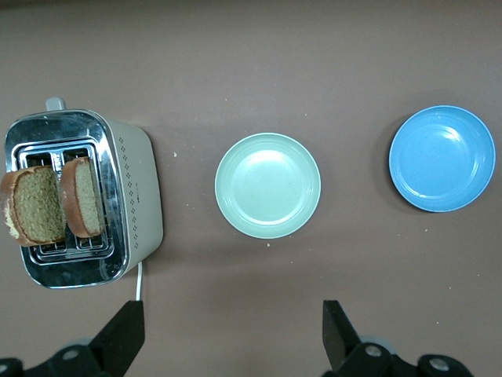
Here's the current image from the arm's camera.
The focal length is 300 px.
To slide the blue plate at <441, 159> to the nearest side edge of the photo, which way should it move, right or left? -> right
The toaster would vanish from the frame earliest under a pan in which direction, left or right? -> right
